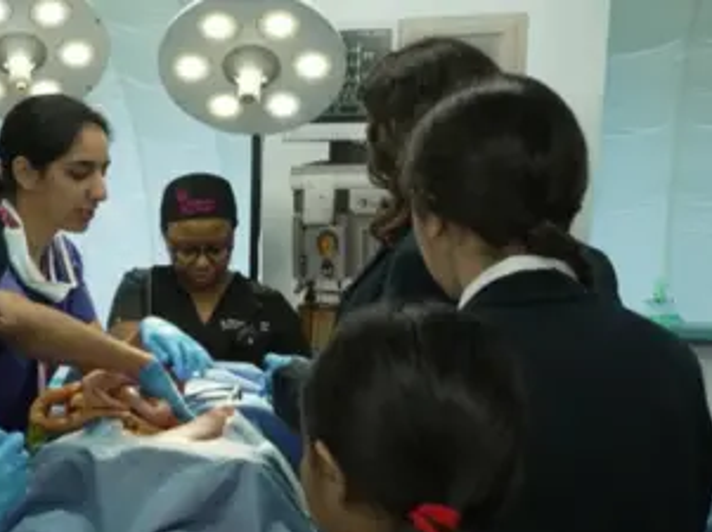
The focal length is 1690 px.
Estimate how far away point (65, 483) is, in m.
2.397
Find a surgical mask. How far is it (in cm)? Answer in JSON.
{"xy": [29, 266], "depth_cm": 276.1}
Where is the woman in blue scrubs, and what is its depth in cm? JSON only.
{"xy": [48, 270], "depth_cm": 291.1}
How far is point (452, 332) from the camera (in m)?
1.785
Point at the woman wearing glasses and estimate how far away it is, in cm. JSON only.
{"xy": [206, 282], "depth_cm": 353.5}
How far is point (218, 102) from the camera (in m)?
3.307
